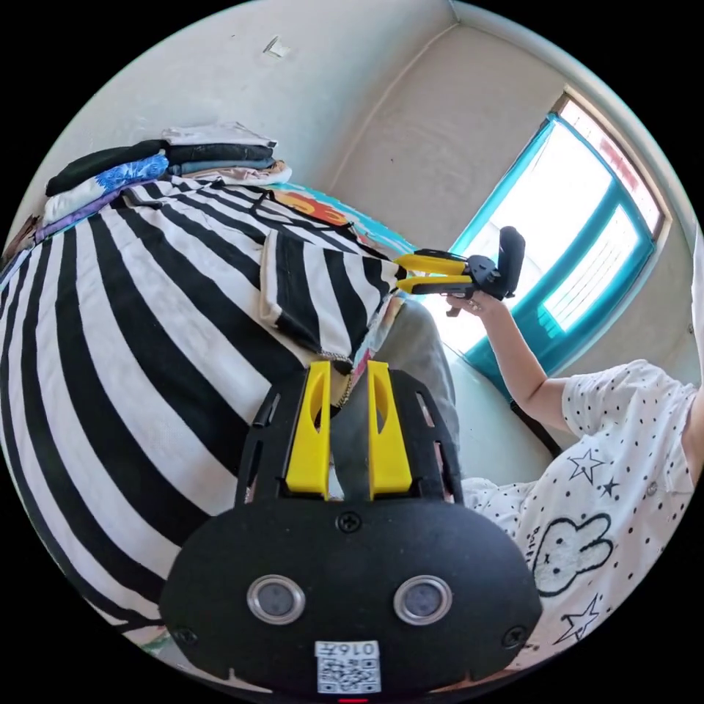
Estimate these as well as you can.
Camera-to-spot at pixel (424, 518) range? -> Approx. 45 mm.
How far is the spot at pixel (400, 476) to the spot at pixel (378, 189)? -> Approx. 2401 mm.
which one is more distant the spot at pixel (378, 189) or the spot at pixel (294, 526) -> The spot at pixel (378, 189).
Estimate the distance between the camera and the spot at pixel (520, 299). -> Approx. 1751 mm.
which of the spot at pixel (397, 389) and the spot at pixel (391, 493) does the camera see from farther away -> The spot at pixel (397, 389).
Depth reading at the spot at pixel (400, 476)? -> Approx. 62 mm.
